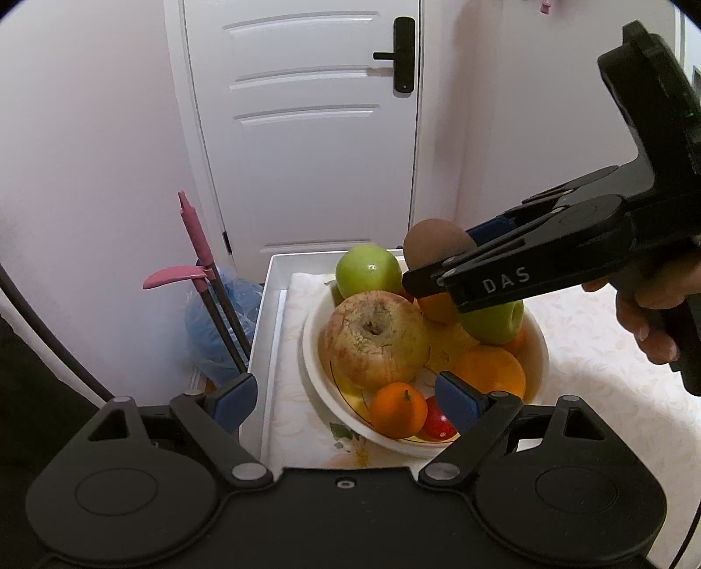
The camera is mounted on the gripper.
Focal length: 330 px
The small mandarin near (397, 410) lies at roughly 18 centimeters from the camera.
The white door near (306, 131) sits 99 centimeters from the camera.
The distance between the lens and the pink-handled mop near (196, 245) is 40 centimeters.
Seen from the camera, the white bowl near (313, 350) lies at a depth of 24 centimeters.
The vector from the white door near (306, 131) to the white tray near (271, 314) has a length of 93 centimeters.
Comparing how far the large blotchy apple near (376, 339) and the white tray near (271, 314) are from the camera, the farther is the white tray.
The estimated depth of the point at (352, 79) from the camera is 87 centimeters.
